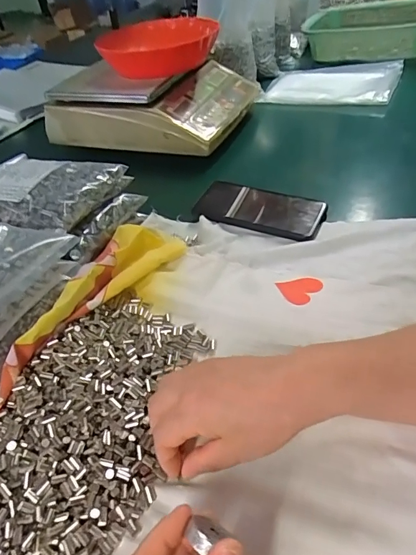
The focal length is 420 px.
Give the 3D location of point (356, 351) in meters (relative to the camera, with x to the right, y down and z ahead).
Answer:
(0.103, 0.051, 0.287)

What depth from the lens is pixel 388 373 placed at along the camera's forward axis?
276 mm

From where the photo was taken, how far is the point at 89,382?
0.355 m

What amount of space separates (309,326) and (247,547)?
0.633ft

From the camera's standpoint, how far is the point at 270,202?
53.7 cm

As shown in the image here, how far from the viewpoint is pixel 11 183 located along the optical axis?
18.40 inches

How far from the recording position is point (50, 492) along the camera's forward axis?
0.949 ft

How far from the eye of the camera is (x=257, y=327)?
1.301 feet

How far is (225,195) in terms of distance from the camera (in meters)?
0.563

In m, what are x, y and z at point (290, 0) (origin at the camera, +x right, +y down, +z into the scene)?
(0.198, -0.661, 0.995)

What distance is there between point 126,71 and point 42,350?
20.59 inches

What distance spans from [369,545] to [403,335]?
13.7 cm

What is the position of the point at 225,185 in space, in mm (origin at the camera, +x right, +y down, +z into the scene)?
(24, -126, 570)

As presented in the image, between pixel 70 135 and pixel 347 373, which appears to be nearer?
pixel 347 373

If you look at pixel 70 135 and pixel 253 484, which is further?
pixel 70 135

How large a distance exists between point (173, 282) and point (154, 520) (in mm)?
235

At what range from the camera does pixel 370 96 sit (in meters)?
0.755

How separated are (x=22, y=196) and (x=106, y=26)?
1.431 m

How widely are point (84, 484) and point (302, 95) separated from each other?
78.2 centimetres

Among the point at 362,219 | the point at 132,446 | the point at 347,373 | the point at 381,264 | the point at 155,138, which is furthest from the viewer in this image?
the point at 155,138

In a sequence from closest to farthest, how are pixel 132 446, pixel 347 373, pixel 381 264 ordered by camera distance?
pixel 347 373 < pixel 132 446 < pixel 381 264

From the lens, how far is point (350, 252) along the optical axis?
0.462 meters

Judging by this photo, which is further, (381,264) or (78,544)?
(381,264)
